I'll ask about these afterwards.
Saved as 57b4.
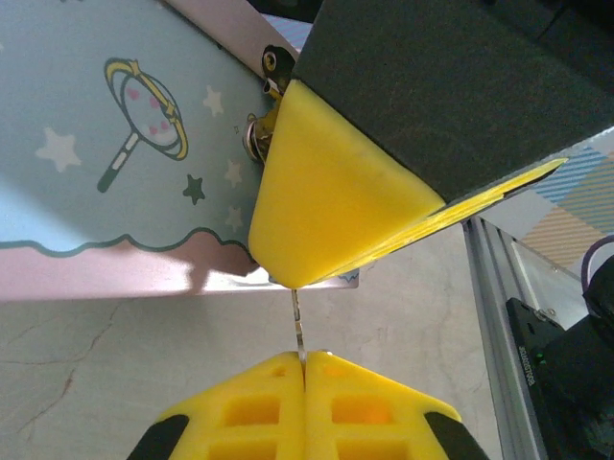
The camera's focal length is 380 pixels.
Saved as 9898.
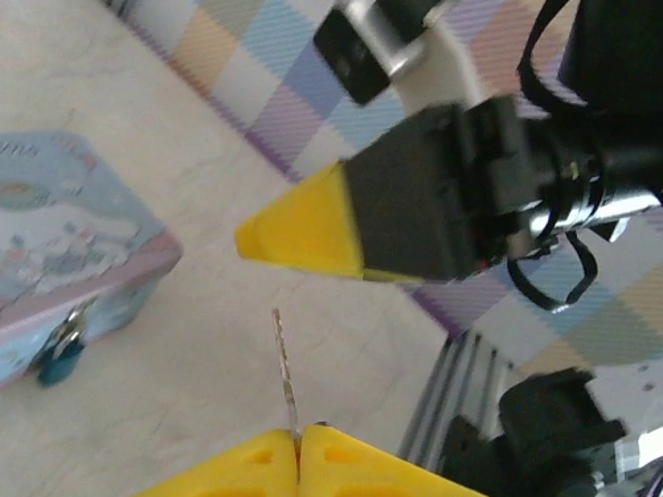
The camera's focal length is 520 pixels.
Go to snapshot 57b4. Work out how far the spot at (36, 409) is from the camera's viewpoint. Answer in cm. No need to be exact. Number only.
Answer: 15
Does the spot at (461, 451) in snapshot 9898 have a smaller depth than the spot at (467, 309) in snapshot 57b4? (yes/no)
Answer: no
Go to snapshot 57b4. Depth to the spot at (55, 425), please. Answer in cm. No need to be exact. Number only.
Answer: 15
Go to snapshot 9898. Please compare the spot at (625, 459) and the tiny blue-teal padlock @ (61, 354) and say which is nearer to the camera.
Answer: tiny blue-teal padlock @ (61, 354)
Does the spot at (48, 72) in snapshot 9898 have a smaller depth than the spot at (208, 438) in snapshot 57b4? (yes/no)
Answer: no
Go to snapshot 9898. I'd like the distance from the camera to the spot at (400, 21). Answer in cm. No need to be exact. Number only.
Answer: 21
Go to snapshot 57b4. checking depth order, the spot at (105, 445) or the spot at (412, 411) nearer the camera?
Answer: spot at (412, 411)
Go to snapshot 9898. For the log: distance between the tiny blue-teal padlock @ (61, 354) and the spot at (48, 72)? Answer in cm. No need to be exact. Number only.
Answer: 38
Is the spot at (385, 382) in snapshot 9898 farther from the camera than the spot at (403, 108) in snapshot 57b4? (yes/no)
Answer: yes
